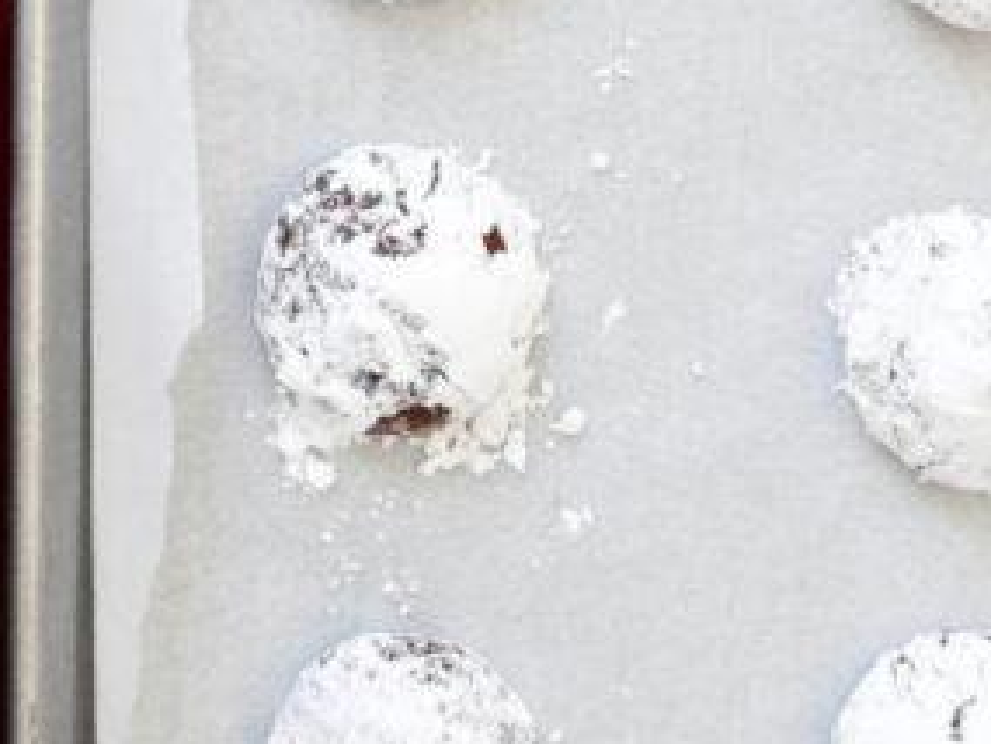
what depth is the cracked chocolate dough ball at 405,307 at Approx. 68.9 cm.
What would you say the width of the cracked chocolate dough ball at 405,307 is? Approx. 4.4 cm.
